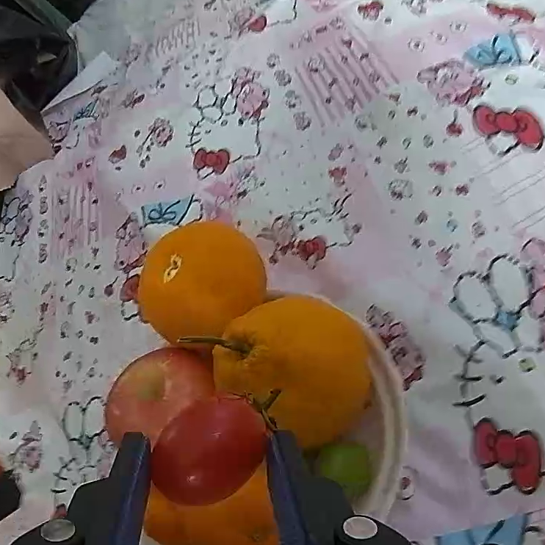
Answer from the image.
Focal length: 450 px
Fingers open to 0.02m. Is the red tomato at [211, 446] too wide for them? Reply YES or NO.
YES
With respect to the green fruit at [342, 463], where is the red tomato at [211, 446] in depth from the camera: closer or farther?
closer
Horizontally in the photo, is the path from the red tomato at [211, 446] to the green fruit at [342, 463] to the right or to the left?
right
